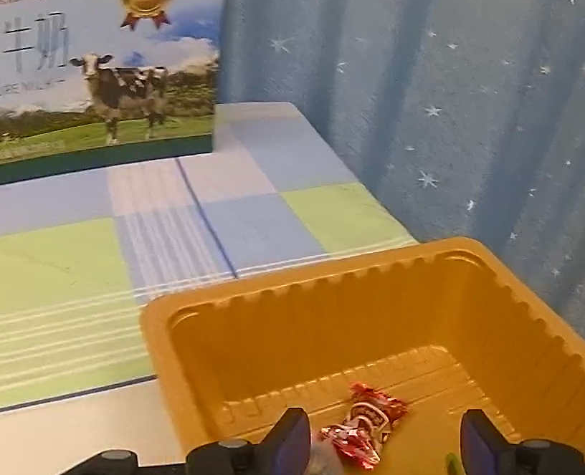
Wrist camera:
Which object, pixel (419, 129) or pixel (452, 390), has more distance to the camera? pixel (419, 129)
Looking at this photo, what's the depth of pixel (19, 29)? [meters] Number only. 0.400
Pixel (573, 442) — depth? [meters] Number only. 0.252
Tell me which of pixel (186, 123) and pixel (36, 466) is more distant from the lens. pixel (186, 123)
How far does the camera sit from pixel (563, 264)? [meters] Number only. 0.980
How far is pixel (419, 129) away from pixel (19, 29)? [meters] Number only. 0.564
